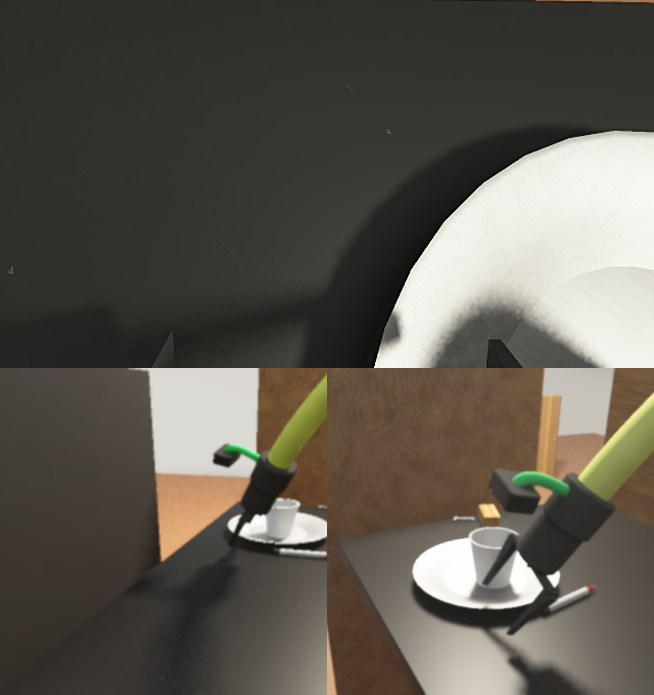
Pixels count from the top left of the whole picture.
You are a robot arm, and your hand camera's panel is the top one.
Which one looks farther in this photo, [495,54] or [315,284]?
[495,54]

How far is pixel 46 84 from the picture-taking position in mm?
195

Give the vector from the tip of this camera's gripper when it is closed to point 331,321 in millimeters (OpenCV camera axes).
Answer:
(1, 1, 36)

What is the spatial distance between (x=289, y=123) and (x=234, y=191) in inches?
1.29

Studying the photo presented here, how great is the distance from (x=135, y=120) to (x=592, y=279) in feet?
0.60

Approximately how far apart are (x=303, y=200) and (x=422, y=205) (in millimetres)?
46

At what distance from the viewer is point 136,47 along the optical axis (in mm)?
205

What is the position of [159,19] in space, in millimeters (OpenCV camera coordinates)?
(-61, -59, 209)

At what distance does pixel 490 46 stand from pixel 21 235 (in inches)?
7.49

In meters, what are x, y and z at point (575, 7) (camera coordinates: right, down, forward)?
(0.111, -0.079, 0.258)

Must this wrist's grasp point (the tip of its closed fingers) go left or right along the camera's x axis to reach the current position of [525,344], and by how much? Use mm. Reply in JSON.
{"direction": "right", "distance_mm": 73}

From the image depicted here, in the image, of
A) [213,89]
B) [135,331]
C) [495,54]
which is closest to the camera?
[135,331]

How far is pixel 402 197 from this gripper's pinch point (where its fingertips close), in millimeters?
73

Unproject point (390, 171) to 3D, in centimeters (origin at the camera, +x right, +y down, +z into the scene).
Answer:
(2.4, -0.4, 21.9)

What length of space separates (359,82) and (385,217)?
0.175 ft

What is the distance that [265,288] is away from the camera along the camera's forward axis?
7.82 inches

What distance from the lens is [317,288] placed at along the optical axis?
20.3cm

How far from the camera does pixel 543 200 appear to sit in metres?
0.21

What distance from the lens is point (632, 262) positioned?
23.2 centimetres

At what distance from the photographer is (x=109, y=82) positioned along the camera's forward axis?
20.0cm

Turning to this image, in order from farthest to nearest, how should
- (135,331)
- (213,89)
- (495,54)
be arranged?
(495,54) → (213,89) → (135,331)

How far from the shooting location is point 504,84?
0.24m

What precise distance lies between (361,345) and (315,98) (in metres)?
0.09

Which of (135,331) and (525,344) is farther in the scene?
(525,344)

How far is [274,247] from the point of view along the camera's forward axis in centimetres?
20.2
